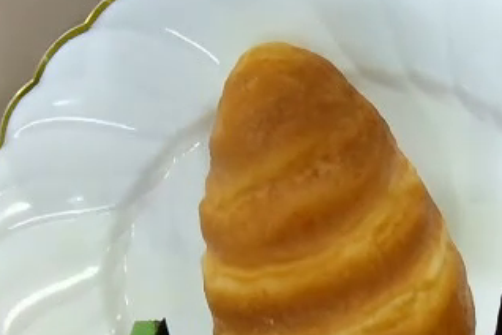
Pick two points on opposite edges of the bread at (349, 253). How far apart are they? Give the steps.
True size ≈ 6.4 cm
Edges: (203, 261), (457, 248)
Size in pixels = √((457 − 203)² + (261 − 248)²) = 254 px
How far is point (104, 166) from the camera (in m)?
0.14
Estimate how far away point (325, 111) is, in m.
0.12
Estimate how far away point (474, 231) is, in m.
0.16
